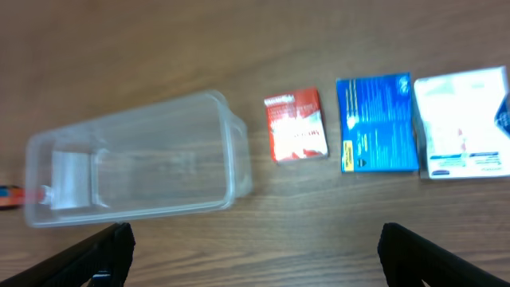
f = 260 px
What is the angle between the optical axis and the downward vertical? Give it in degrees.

19

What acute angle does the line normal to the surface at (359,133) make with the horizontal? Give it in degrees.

89

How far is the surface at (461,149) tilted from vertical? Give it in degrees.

86

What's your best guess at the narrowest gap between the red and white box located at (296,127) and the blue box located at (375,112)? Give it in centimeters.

1.6

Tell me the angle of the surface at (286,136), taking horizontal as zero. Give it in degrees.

2

